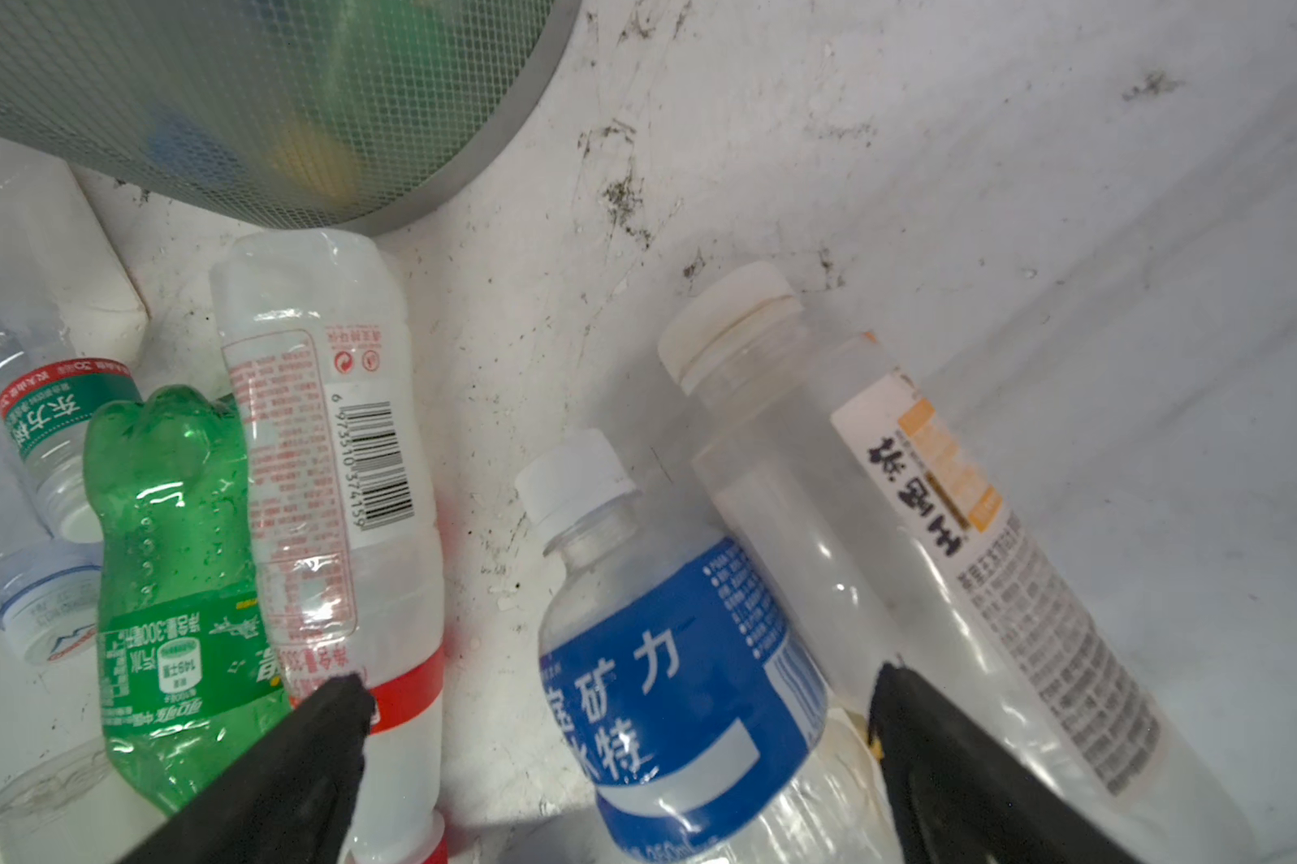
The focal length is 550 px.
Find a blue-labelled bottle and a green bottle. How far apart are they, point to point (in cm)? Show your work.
Blue-labelled bottle: at (740, 797), depth ≈ 11.2 cm
Green bottle: at (193, 696), depth ≈ 16.6 cm
Offset in the image plane ≈ 15.4 cm
Depth offset = 16.6 - 11.2 = 5.4 cm
Total distance = sqrt(offset in the image plane^2 + depth offset^2) = sqrt(15.4^2 + 5.4^2) = 16.3 cm
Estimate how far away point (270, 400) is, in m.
0.162
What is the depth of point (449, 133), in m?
0.193
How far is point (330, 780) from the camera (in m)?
0.086
